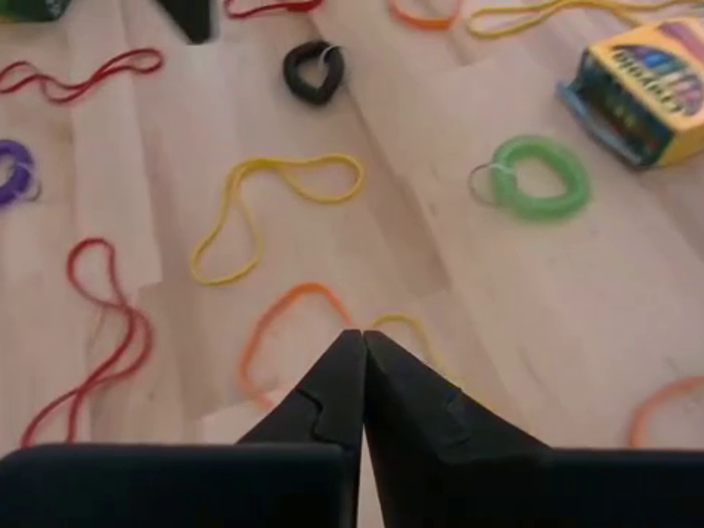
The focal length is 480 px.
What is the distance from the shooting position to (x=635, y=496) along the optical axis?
3.7cm

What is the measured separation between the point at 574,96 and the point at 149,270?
10.20 inches

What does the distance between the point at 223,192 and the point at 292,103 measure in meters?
0.077

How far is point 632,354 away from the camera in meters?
0.211

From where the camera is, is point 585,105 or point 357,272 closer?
point 357,272

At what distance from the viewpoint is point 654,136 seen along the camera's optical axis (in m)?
0.245

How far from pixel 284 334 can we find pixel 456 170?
13.0cm

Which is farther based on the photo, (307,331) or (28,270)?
(28,270)

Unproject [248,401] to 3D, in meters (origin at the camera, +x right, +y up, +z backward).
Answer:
(-0.048, -0.063, -0.216)

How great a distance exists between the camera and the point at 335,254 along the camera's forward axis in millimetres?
249

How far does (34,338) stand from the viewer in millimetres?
241

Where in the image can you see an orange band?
(291, 331)

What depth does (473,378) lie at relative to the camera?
0.212 m

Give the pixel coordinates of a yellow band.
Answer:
(273, 161)

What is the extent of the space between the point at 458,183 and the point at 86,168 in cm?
23.2

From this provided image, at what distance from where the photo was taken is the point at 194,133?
0.301 meters

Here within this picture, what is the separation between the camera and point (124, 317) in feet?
0.794

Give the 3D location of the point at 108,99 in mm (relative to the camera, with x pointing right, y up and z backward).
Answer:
(-173, 117, -327)

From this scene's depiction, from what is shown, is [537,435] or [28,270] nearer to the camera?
[537,435]
